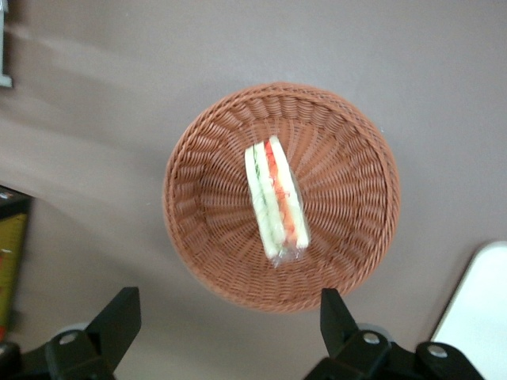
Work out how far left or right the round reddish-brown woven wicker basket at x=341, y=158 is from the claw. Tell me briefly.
12.6cm to the right.

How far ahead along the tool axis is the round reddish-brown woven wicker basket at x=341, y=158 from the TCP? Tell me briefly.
That'd be 25.3cm.

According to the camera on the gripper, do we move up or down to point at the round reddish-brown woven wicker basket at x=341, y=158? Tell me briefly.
Up from the camera's view.

